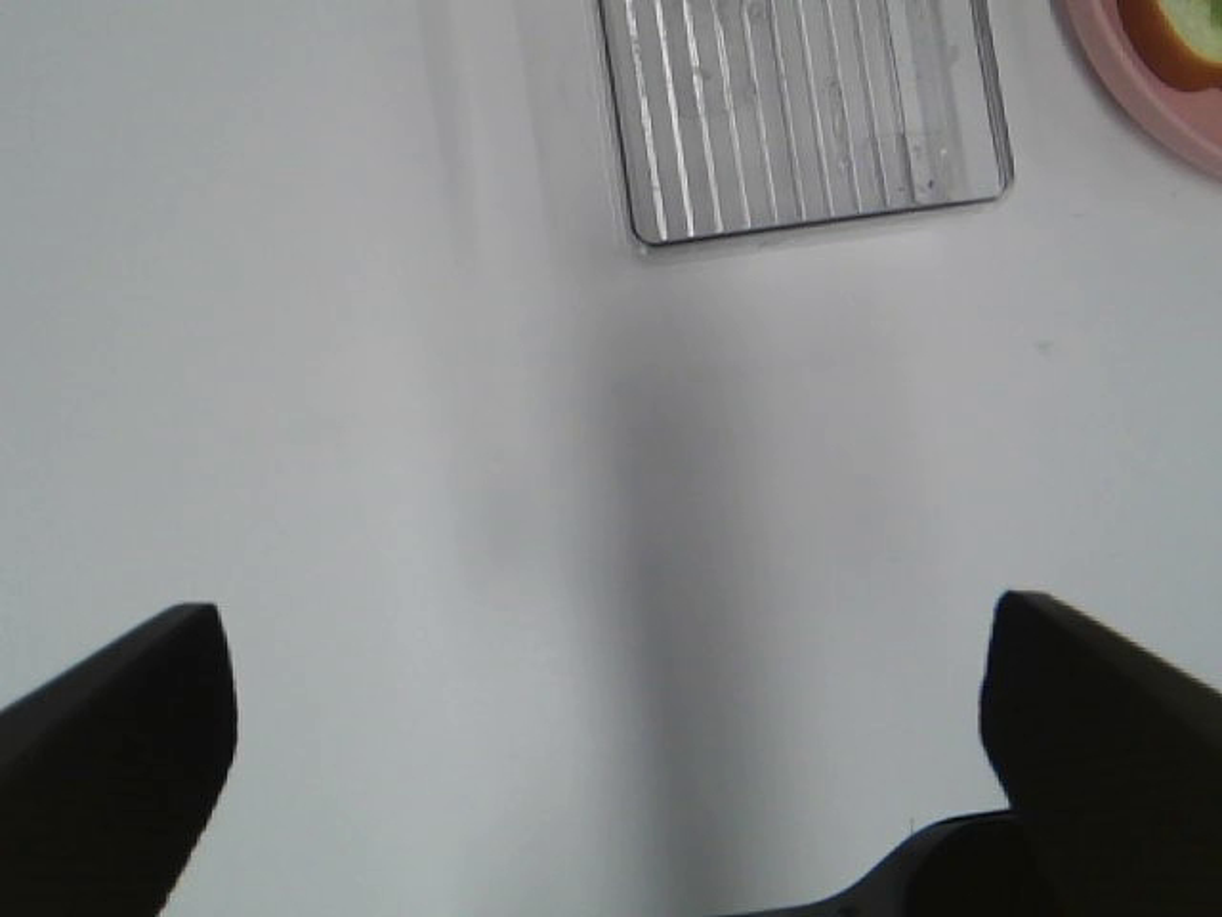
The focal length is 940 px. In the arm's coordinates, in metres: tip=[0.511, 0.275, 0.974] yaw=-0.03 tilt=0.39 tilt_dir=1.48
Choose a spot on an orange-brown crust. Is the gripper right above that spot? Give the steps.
Orange-brown crust: at (1177, 65)
Where the gripper would land: (577, 513)
Gap right in the image ≈ 0.221 m
Gap up in the image ≈ 0.173 m
Image right, in the arm's axes = (cos(yaw), sin(yaw)) = (cos(-0.03), sin(-0.03)) = (1.000, -0.030)
Image up, in the arm's axes = (-sin(yaw), cos(yaw)) = (0.030, 1.000)
Move = gap right × image right + gap up × image up = 0.221 × (1.000, -0.030) + 0.173 × (0.030, 1.000) = (0.226, 0.166) m
Target = tip + move = (0.511, 0.275) + (0.226, 0.166) = (0.737, 0.441) m
Distance to move = √(0.226² + 0.166²) = 0.280 m
Lined up (within 0.02 m)? 0.280 ≥ 0.02, so no
